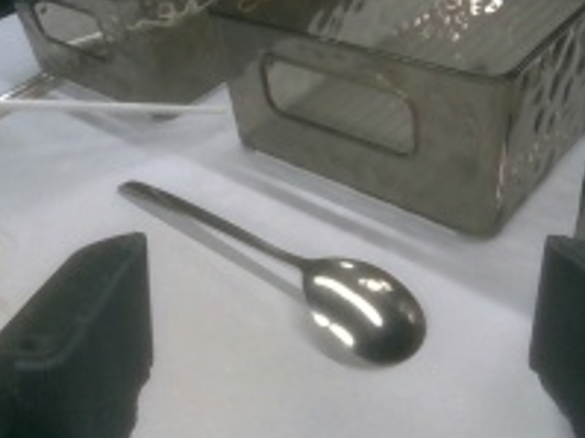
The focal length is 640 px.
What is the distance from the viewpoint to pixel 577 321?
90 millimetres

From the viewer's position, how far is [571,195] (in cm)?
28.4

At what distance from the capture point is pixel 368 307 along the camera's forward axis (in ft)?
0.778

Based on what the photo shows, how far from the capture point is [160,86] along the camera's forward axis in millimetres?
367

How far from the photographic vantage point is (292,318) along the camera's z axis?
0.250 metres

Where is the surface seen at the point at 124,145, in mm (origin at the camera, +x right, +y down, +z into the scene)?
(-96, -42, 365)

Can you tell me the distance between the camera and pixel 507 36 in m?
0.404

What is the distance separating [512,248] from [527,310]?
3.3 cm

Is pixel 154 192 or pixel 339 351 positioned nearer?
pixel 339 351

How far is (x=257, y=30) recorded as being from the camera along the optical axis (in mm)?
284

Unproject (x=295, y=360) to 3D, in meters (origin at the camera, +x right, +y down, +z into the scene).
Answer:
(0.001, 0.052, 0.234)

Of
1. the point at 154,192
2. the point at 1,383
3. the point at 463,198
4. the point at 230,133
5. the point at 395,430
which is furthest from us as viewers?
the point at 230,133

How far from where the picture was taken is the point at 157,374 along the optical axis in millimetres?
237

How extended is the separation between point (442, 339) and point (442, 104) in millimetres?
87

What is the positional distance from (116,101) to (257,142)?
0.121 meters

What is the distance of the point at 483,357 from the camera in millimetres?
225

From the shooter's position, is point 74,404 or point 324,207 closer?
point 74,404

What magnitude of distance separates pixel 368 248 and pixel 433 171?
0.042 m

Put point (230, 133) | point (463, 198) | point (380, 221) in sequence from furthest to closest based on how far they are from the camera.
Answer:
point (230, 133)
point (380, 221)
point (463, 198)

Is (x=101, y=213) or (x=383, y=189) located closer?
(x=383, y=189)

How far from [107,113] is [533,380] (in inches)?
11.59

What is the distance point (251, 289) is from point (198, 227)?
5.2cm

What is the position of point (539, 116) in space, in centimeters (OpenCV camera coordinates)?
(9.8, -4.1, 25.6)
